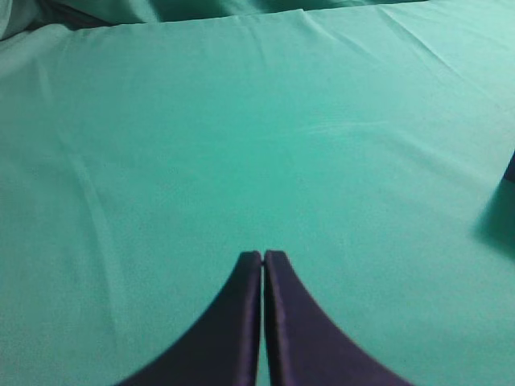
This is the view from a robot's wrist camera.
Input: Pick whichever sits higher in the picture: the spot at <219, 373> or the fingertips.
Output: In the picture, the fingertips appear higher than the spot at <219, 373>.
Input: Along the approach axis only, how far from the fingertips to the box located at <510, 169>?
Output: 20.5 centimetres more.
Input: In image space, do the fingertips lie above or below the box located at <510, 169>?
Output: In the photo, the fingertips are below the box located at <510, 169>.
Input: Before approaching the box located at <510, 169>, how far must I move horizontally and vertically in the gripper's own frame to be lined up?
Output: Move the gripper 20.1 centimetres right and 3.5 centimetres down.
